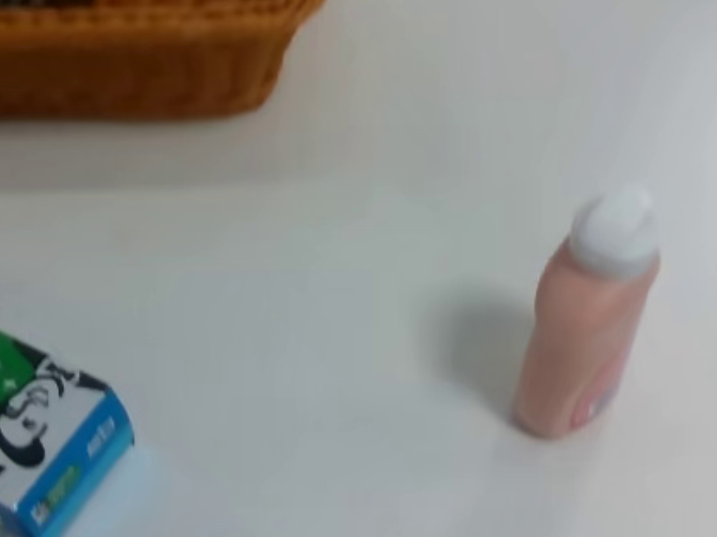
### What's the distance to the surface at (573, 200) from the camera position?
49.0 centimetres

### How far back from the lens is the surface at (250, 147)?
51.7 centimetres

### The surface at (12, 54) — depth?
46.0 centimetres

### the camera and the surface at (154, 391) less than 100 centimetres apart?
yes

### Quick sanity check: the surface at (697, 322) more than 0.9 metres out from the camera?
no

